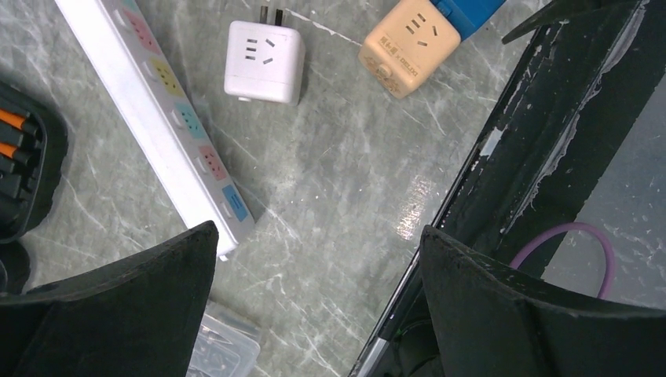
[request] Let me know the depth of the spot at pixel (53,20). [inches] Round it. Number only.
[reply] 13
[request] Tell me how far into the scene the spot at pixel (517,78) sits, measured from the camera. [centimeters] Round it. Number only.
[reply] 32
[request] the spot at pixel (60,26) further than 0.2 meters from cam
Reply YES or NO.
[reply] YES.
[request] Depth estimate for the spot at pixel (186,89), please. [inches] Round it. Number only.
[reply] 13
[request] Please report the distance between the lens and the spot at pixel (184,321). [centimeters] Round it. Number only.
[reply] 11
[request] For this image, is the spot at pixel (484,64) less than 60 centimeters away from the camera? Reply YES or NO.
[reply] YES.
